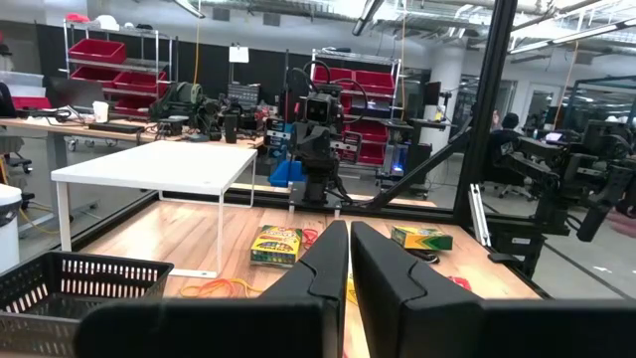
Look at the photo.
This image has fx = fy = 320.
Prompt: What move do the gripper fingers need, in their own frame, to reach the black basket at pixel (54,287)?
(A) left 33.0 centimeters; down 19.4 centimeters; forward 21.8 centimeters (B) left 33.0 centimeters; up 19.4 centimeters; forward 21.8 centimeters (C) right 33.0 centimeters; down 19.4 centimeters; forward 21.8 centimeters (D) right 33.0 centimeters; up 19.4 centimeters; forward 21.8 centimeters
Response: A

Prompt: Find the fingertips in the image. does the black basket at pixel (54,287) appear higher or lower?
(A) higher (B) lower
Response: B

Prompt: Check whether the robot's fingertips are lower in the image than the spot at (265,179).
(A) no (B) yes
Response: B

